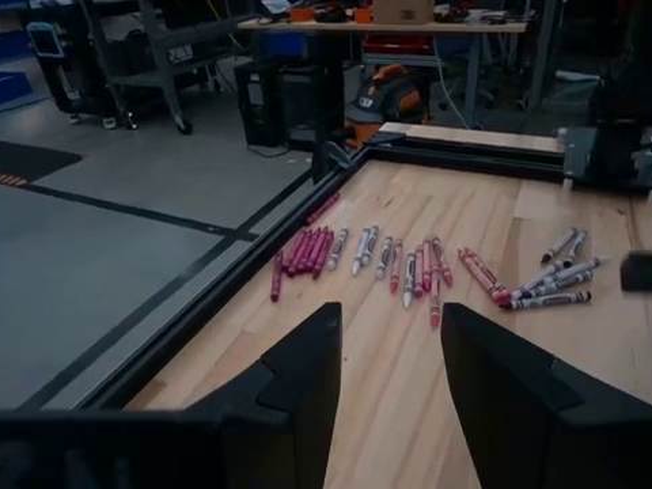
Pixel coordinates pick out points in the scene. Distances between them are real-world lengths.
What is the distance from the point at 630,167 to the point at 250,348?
1.773ft

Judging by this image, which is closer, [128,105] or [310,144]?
[310,144]

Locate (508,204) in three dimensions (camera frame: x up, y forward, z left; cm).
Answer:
(5.4, 57.6, -24.7)

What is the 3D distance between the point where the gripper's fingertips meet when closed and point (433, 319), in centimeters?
31.5

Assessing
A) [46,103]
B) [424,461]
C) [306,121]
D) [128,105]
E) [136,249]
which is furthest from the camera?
[46,103]

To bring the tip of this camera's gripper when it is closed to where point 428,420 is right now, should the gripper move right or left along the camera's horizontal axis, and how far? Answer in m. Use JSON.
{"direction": "right", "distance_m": 0.058}

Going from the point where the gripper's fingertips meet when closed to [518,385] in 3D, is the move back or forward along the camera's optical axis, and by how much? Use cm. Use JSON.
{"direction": "back", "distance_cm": 4.2}

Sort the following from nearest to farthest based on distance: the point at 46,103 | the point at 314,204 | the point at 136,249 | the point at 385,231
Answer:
1. the point at 385,231
2. the point at 314,204
3. the point at 136,249
4. the point at 46,103

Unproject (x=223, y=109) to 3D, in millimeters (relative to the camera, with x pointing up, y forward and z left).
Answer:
(1184, 3936, 890)

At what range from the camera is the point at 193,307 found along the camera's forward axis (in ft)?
1.412

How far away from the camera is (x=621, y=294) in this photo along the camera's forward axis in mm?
411

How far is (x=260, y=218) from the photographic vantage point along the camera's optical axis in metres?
2.298

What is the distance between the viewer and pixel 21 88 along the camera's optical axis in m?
4.501

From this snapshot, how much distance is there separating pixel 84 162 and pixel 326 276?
3214 millimetres

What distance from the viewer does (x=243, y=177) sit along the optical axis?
273.9cm

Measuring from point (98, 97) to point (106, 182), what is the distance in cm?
127.0

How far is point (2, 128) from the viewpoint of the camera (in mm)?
3988

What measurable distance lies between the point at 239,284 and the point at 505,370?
421 millimetres

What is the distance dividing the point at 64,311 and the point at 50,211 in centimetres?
101.2

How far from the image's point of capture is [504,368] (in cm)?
7.0

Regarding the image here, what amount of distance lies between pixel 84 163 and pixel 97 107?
0.834 meters

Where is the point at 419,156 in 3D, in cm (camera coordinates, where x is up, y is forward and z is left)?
(14.0, 69.4, -14.9)

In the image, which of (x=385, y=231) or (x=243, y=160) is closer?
(x=385, y=231)

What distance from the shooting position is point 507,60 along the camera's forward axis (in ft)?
11.121

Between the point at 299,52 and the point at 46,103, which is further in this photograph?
the point at 46,103

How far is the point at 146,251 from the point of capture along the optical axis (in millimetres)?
2118

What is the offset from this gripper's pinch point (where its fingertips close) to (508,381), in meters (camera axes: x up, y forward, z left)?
(-0.002, -0.039, -0.011)
